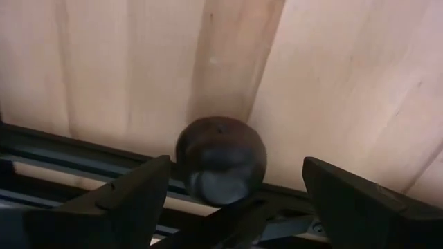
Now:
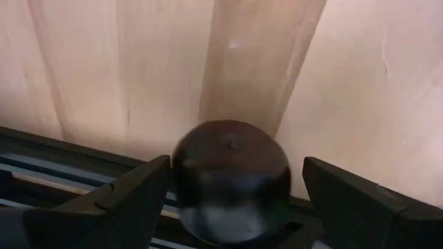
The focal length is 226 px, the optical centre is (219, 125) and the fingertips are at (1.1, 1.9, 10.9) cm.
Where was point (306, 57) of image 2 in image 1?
[264, 70]
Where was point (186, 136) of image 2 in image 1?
[182, 136]
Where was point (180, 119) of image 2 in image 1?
[171, 119]
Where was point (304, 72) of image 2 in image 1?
[264, 82]
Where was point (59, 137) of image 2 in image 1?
[68, 134]
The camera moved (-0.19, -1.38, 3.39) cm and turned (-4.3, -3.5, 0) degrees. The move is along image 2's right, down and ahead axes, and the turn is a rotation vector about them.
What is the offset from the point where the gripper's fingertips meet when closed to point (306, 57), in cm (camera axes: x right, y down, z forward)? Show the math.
Match in image 1: (264, 70)
Lens distortion: small
Without the rotation = (264, 70) rotated by (4.3, 3.5, 0) degrees = (280, 51)
Disparity in x = 280 - 306 = -26 px
Pixels from centre = 280 - 219 = 61 px
Depth = (focal length * move right - pixels from centre * move ahead) / disparity = (226 * (-0.19) - 61 * 3.39) / (-26) = (-42.94 - 206.79) / (-26) = -249.73 / (-26) = 9.6 cm
Right of the camera = (x - centre x) * depth / focal length = (306 - 219) * 9.6 / 226 = 3.7 cm
Down from the camera = (y - centre y) * depth / focal length = (57 - 125) * 9.6 / 226 = -2.9 cm
From the fingertips = (right, down, depth) - fingertips = (3.7, -2.9, 9.6) - (1.1, 1.9, 10.9) = (2.6, -4.8, -1.3) cm
Is that point where the fingertips would close? no
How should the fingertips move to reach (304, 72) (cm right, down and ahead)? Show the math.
Match in image 1: (264, 82)
Lens distortion: small
Without the rotation = (264, 82) rotated by (4.3, 3.5, 0) degrees = (279, 63)
Disparity in x = 279 - 304 = -25 px
Pixels from centre = 279 - 219 = 60 px
Depth = (focal length * move right - pixels from centre * move ahead) / disparity = (226 * (-0.19) - 60 * 3.39) / (-25) = (-42.94 - 203.4) / (-25) = -246.34 / (-25) = 9.9 cm
Right of the camera = (x - centre x) * depth / focal length = (304 - 219) * 9.9 / 226 = 3.7 cm
Down from the camera = (y - centre y) * depth / focal length = (72 - 125) * 9.9 / 226 = -2.3 cm
From the fingertips = (right, down, depth) - fingertips = (3.7, -2.3, 9.9) - (1.1, 1.9, 10.9) = (2.6, -4.2, -1.0) cm
Is that point where the fingertips would close? no
